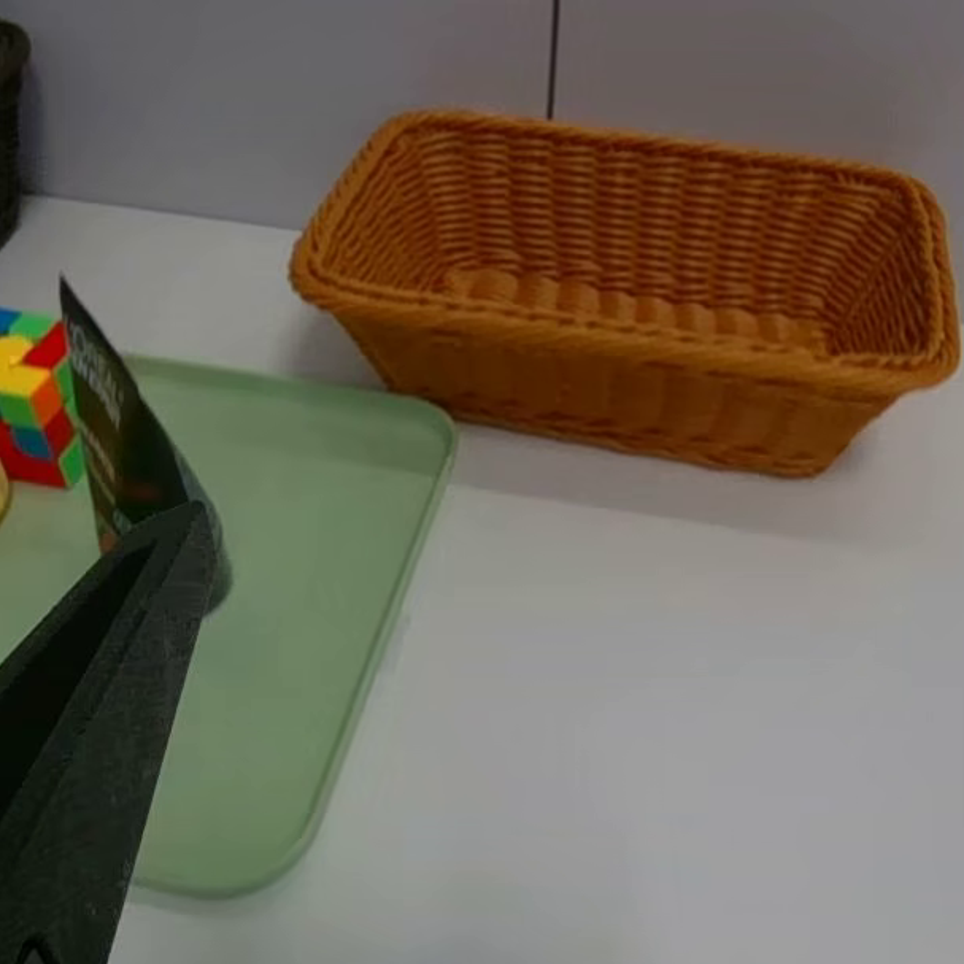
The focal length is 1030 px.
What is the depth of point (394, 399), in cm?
50.1
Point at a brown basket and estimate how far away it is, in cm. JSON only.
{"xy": [628, 291], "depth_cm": 59.2}
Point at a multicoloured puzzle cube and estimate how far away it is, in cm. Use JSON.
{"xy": [0, 383], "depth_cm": 43.0}
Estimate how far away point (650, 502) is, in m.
0.475
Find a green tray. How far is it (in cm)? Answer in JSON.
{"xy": [318, 458], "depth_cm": 48.4}
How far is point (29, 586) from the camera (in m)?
0.427
